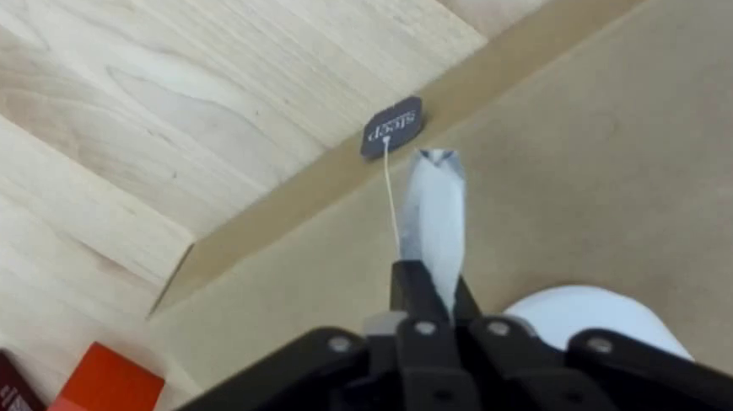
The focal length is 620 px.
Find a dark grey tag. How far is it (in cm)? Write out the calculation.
Position in the image: (393, 128)
Opposite edges: (360, 145), (424, 111)
Apparent size = √((424 − 360)² + (145 − 111)²) = 72 px
Actual size ≈ 3.3 cm
Depth = focal length × actual size / apparent size = 620 × 3.3 / 72 = 28.4 cm
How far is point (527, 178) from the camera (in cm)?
22.6
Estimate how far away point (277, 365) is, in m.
0.113
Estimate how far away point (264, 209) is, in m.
0.301
